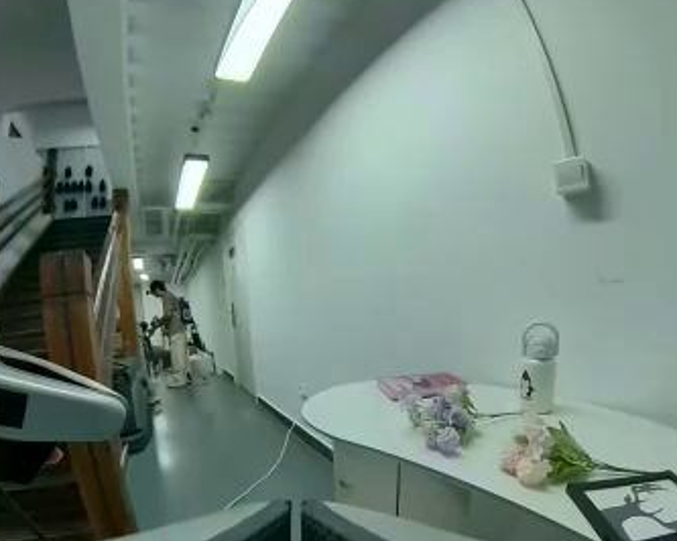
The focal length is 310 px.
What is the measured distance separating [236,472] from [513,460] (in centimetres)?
182.5

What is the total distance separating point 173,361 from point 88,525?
332.4 centimetres

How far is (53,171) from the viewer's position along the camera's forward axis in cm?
387.0

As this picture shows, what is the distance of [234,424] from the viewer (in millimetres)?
2481

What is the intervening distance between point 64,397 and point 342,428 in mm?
617

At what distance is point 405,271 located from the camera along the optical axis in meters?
1.28

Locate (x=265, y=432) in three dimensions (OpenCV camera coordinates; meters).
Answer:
(-0.611, 1.352, 2.298)

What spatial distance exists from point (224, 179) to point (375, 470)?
3627 mm

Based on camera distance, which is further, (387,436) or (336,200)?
(336,200)

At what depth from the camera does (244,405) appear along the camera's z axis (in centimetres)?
299.5

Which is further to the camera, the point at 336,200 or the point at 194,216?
the point at 194,216

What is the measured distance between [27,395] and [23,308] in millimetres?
3538

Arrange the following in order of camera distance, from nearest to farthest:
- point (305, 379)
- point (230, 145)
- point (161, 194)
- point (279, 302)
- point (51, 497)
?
point (51, 497), point (305, 379), point (279, 302), point (230, 145), point (161, 194)

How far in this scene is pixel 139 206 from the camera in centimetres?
344.4

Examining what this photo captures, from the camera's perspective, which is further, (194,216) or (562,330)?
(194,216)

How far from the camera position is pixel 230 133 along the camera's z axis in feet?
8.80

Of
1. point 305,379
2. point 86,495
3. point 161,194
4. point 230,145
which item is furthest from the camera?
point 161,194

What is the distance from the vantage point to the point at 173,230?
13.853 ft

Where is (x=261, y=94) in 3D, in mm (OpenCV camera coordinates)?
(-542, -1354, 2260)

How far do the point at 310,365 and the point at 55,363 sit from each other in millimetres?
1535

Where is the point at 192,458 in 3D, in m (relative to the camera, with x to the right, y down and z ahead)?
(-1.058, 1.322, 1.774)

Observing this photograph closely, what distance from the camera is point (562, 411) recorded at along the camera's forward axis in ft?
2.03

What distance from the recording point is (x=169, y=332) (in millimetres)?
3810
